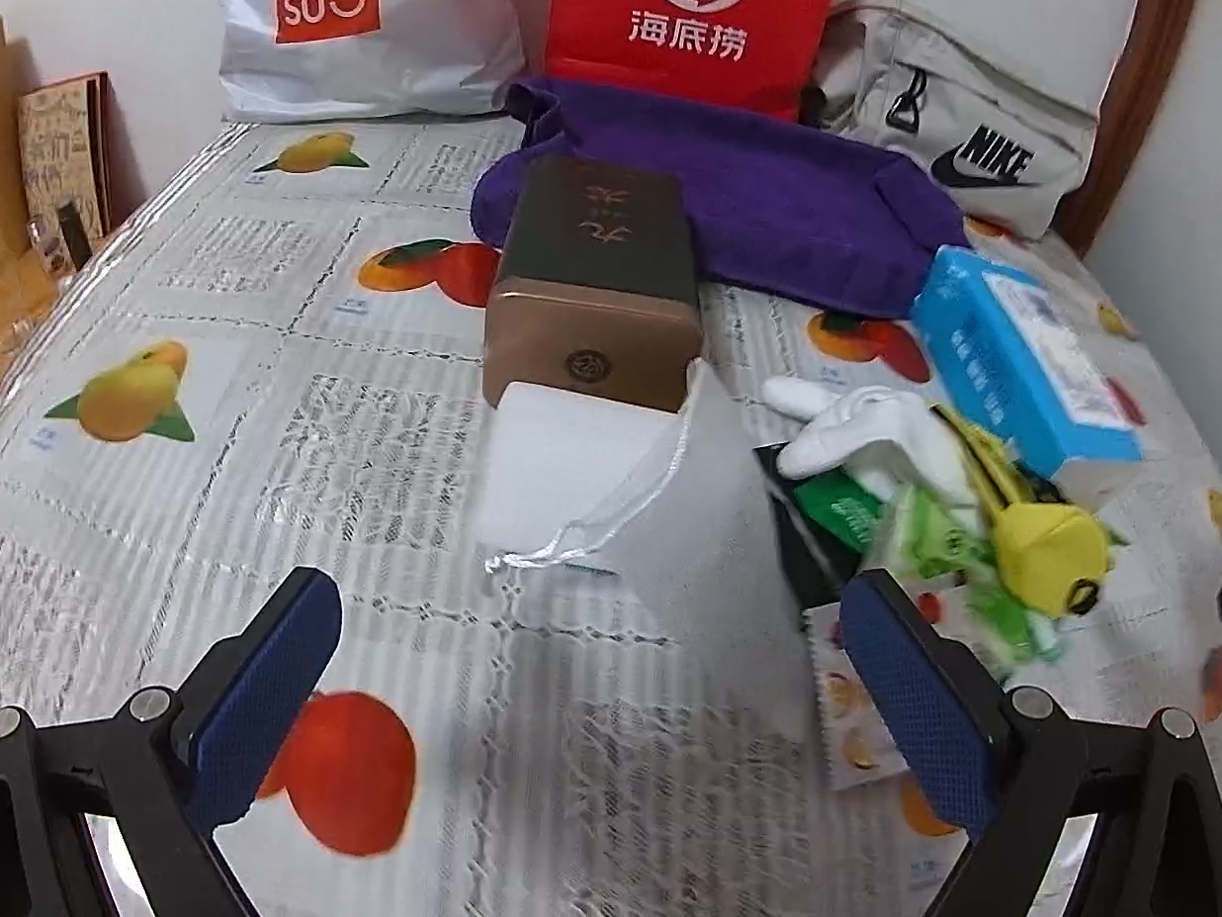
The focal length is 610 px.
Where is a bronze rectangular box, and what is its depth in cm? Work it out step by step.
Location: (593, 306)
Opposite edges: (496, 279), (696, 286)
Size in the image = √((696 - 496)² + (286 - 279)²) = 200 px
Actual size ≈ 7.6 cm
Distance = focal length · actual size / size in the image = 610 · 7.6 / 200 = 23.2 cm
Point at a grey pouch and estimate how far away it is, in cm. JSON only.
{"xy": [912, 86], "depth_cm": 44.4}
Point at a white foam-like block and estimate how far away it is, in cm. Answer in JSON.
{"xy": [561, 448], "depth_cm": 17.6}
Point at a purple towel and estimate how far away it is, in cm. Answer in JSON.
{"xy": [797, 212], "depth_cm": 41.6}
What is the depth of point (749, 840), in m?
0.15
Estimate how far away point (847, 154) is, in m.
0.47
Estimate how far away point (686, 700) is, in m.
0.18
